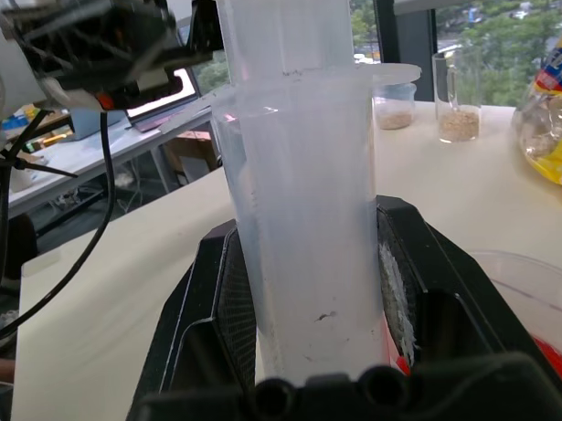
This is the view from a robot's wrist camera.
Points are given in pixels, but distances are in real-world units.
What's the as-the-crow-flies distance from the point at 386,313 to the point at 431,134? Approx. 54.8 centimetres.
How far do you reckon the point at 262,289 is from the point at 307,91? Approx. 4.4 centimetres.
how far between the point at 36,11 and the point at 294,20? Approx. 12.3 centimetres.
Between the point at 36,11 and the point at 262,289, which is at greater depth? The point at 36,11.
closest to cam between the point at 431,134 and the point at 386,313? The point at 386,313.
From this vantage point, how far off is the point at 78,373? Approx. 29.7 centimetres.
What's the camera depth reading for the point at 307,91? Approx. 7.1 centimetres.
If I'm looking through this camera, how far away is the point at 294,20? Approx. 7.2 centimetres.
